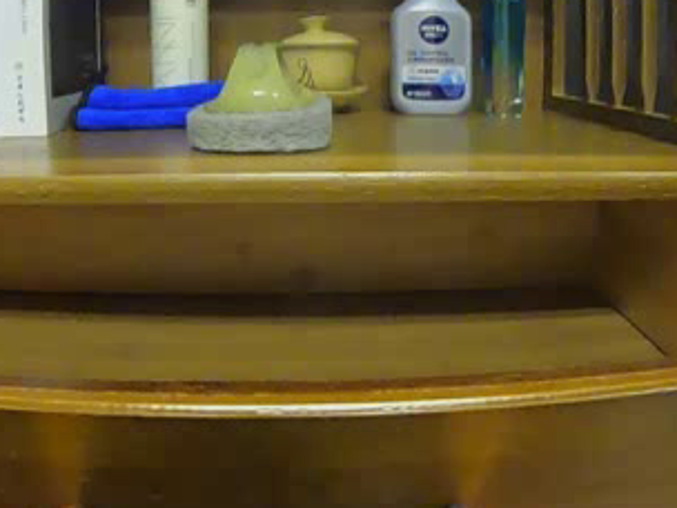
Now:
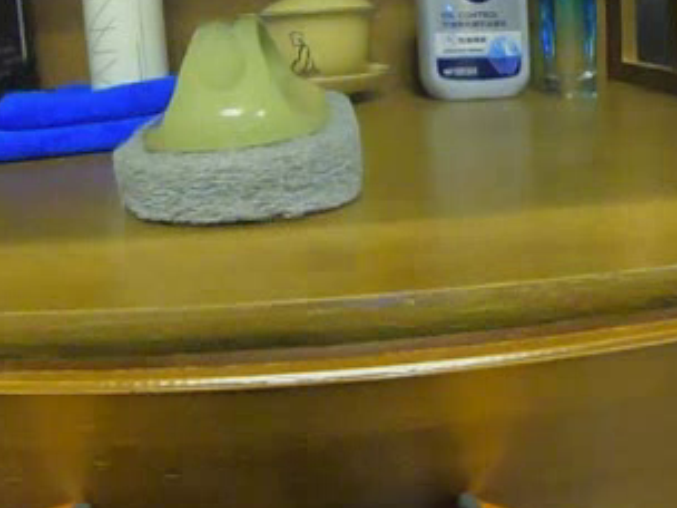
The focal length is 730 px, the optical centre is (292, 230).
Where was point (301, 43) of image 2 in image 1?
[306, 67]
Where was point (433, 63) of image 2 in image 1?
[400, 87]
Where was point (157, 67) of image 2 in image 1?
[202, 76]
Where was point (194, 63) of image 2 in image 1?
[237, 69]
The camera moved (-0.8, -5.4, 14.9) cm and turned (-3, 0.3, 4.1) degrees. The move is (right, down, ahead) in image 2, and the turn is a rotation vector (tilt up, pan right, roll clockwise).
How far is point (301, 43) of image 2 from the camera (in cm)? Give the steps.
Same point in image 1: (306, 67)
Lens distortion: too large to triangulate
Depth by eye ≈ 36.8 cm
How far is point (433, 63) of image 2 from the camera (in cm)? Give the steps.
Same point in image 1: (400, 87)
Lens distortion: too large to triangulate
Depth by eye ≈ 38.0 cm
